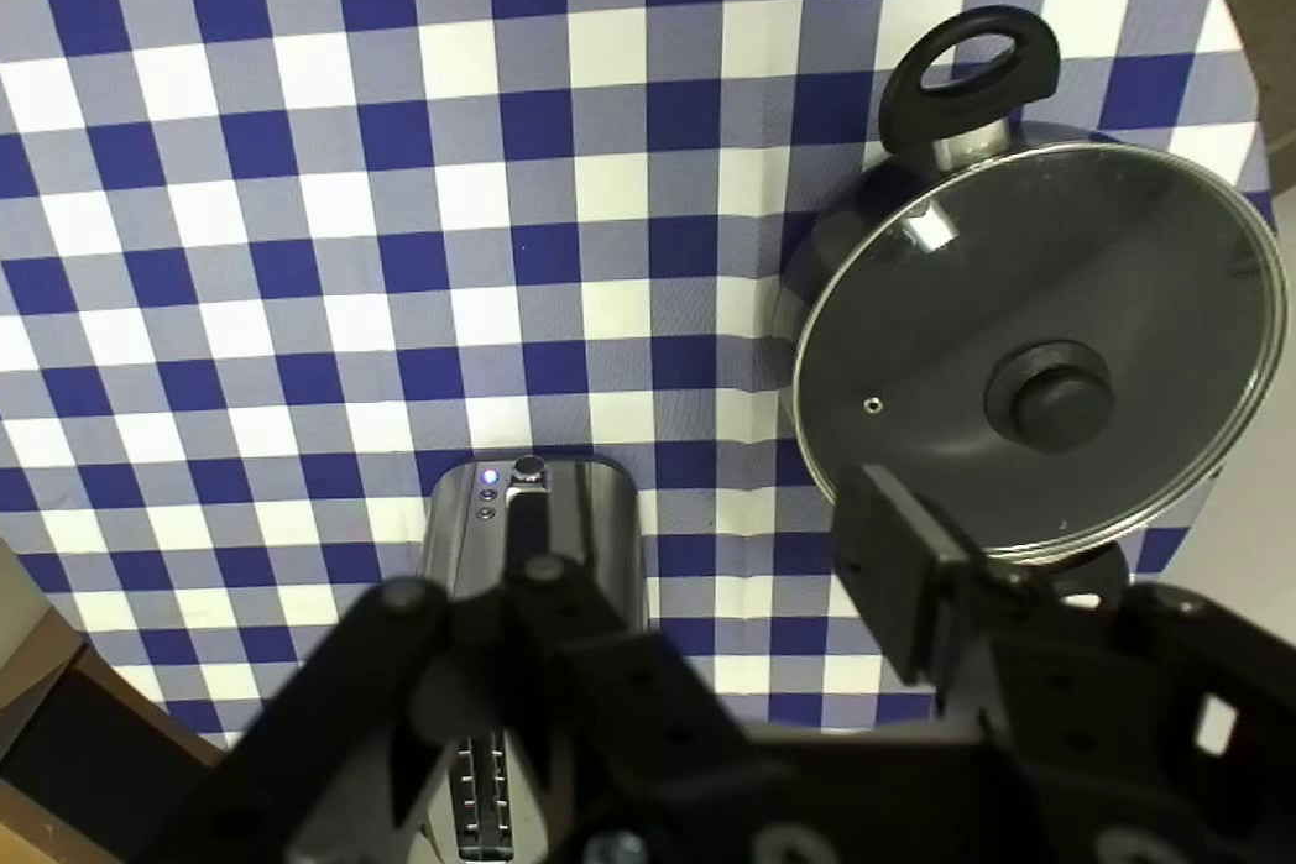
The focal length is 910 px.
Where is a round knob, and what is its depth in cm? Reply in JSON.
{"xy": [1064, 404], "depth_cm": 43.7}
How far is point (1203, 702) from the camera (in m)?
0.113
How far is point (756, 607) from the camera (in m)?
0.697
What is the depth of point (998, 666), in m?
0.100
